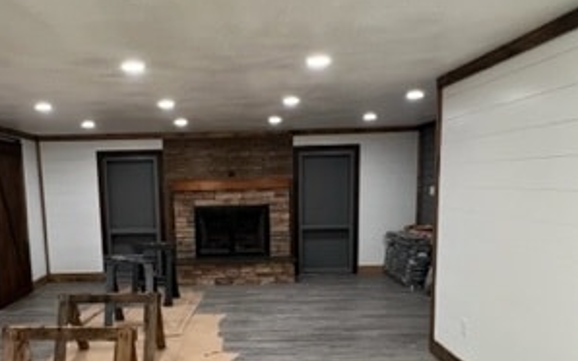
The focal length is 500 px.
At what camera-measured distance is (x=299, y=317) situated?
5262 millimetres

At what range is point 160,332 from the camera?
4.13m

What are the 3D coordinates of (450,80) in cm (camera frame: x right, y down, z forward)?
(120, -72, 412)

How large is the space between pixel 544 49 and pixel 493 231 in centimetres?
112

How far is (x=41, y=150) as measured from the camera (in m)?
7.23

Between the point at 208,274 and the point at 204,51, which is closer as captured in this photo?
the point at 204,51

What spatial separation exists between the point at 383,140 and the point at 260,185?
1936mm

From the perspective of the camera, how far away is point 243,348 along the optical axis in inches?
167

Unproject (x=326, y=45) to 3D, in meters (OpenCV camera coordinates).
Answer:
(0.19, -0.75, 3.06)

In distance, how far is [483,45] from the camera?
3319 mm

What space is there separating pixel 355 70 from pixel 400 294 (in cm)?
353

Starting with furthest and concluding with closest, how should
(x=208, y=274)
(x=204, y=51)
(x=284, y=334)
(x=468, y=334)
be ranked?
(x=208, y=274), (x=284, y=334), (x=468, y=334), (x=204, y=51)

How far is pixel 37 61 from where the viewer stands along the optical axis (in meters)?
3.02

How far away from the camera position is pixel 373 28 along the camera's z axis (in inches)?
110

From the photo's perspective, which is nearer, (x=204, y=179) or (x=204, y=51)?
(x=204, y=51)

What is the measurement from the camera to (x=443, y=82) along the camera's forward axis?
167 inches

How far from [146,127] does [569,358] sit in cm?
556

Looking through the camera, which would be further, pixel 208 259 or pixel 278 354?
pixel 208 259

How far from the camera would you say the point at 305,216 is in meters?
7.79

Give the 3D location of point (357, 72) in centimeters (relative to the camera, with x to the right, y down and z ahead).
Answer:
(47, -75, 389)

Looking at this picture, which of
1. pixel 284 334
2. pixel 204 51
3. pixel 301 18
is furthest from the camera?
pixel 284 334

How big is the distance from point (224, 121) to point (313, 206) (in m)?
2.19

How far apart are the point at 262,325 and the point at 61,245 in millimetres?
4040
